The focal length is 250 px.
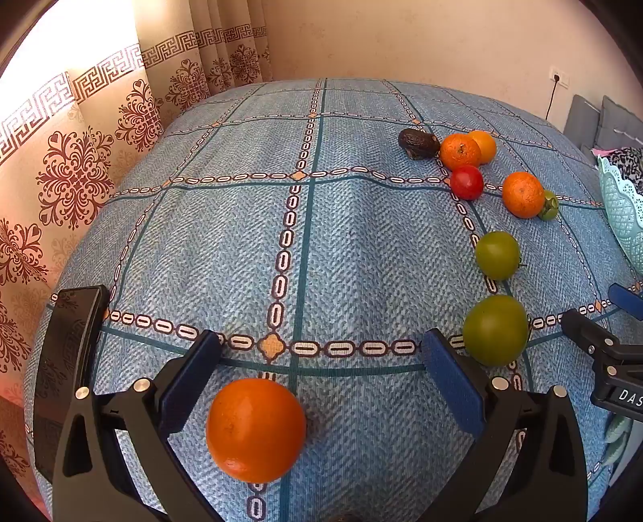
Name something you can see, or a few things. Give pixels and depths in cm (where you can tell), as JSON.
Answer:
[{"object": "orange", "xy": [256, 430], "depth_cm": 6.3}, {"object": "black phone", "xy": [68, 361]}, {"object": "patterned curtain", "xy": [76, 181]}, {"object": "green tomato", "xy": [495, 330], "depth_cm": 8.2}]

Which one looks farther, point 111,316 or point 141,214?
point 141,214

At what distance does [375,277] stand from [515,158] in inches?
10.33

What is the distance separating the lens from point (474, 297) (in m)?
0.119

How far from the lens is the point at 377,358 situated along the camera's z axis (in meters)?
0.103

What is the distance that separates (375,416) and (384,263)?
3.16 inches

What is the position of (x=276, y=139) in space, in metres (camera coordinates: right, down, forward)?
(-0.042, -0.123, 0.221)

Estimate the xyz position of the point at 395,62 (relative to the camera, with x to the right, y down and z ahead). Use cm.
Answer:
(33.7, -88.2, 78.1)

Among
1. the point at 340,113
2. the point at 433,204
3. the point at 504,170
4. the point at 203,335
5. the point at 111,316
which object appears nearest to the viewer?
the point at 203,335

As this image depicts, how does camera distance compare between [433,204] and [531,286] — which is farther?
[433,204]

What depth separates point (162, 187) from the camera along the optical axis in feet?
0.615

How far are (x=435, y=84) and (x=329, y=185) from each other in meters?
1.145

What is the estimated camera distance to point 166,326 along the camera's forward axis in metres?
0.113

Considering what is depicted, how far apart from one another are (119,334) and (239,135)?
0.729 ft

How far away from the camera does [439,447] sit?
0.249 ft

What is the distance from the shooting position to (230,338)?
0.111 metres

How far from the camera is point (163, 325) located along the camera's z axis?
113 mm

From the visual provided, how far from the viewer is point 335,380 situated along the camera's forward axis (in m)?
0.098
